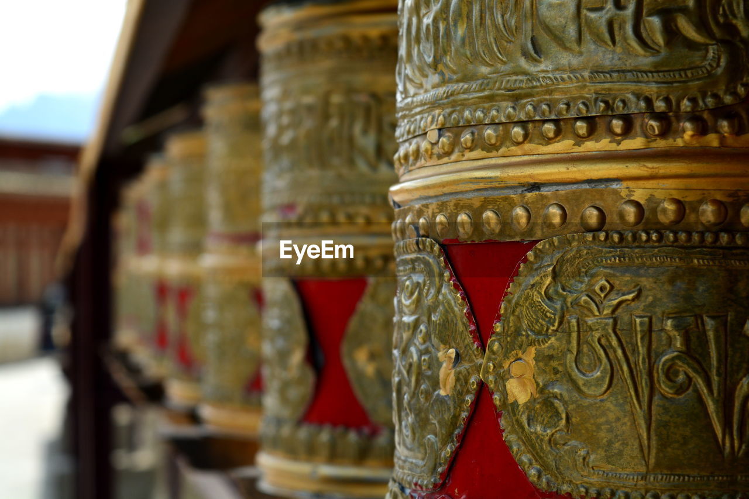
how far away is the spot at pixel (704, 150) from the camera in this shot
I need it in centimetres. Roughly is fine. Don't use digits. one hundred twenty-eight centimetres
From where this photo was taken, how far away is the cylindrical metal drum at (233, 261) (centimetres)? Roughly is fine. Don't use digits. two hundred sixty-one centimetres
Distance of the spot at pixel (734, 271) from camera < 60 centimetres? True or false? false
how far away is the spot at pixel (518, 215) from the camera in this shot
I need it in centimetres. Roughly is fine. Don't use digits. one hundred thirty-two centimetres
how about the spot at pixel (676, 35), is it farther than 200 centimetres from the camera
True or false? false
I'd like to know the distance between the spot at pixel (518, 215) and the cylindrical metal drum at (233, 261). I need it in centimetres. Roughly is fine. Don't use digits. one hundred thirty-four centimetres
